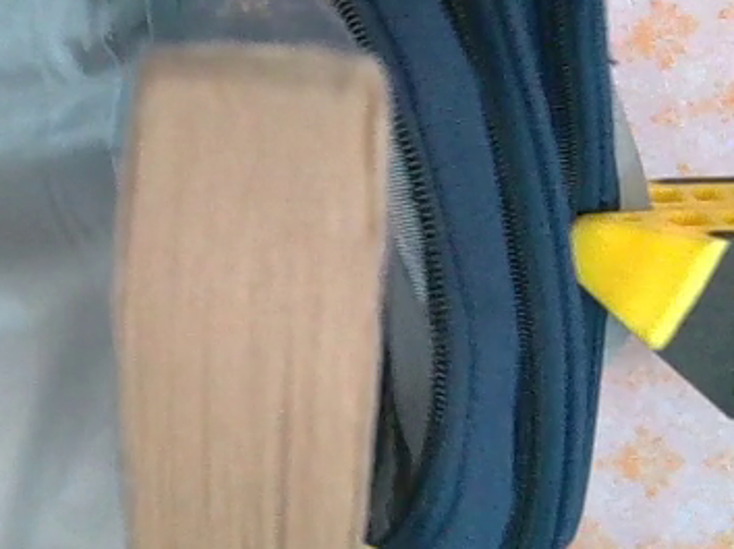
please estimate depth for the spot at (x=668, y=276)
I'd estimate 22.6 cm.

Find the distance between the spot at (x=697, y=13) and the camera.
I'd estimate 70.3 cm.

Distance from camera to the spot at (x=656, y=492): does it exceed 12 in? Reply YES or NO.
YES.

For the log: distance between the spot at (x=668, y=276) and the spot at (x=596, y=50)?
They're about 6.2 cm apart.

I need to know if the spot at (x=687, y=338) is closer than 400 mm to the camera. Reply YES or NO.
YES.

